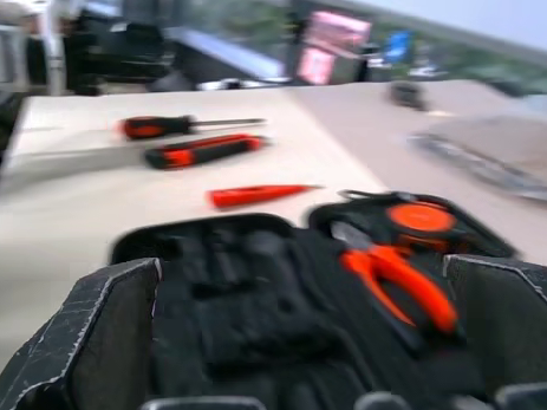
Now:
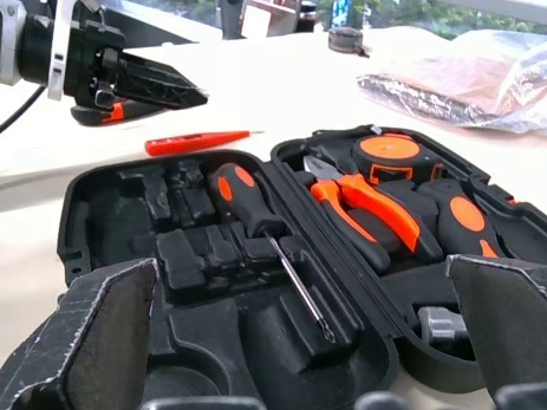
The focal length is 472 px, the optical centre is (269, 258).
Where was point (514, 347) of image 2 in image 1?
on the gripper
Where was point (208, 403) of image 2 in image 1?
on the gripper
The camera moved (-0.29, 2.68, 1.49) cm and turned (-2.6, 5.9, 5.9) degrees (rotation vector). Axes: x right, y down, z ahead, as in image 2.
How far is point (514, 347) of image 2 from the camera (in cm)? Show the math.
Same point in image 1: it moves with the camera, so can't triangulate
Depth by eye ≈ 7.8 cm
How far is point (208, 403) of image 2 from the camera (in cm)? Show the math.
Same point in image 1: it moves with the camera, so can't triangulate
Depth by eye ≈ 5.0 cm
